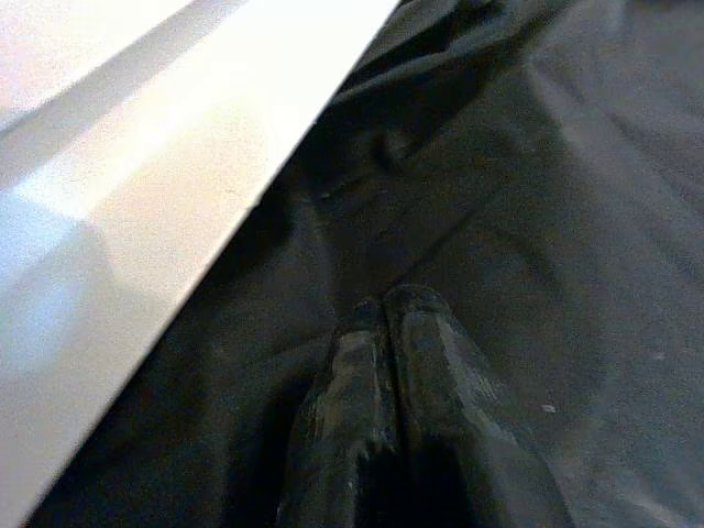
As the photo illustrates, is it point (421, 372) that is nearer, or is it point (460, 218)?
point (421, 372)

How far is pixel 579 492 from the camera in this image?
92mm

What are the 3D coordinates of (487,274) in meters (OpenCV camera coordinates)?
(0.038, 0.004, 0.124)

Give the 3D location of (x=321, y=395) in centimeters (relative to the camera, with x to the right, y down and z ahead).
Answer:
(-0.5, 1.9, 6.3)

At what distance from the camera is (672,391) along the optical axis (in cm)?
10.6

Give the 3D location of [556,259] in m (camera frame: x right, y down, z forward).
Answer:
(0.056, 0.000, 0.124)

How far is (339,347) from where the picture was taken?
0.070 m

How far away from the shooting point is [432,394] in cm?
5.9

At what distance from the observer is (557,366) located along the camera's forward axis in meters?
0.105

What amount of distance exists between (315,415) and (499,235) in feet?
0.305

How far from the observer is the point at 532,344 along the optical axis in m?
0.108

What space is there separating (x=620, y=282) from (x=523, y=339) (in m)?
0.038

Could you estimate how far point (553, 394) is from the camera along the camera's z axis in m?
0.101

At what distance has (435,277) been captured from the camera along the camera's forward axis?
0.129 m

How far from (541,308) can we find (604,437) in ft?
0.105

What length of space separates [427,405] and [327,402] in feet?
0.046

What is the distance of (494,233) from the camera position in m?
0.135

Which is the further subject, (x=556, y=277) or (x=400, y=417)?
(x=556, y=277)

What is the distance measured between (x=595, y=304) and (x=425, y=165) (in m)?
0.077

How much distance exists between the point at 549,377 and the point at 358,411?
2.42 inches

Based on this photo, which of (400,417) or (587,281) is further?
(587,281)
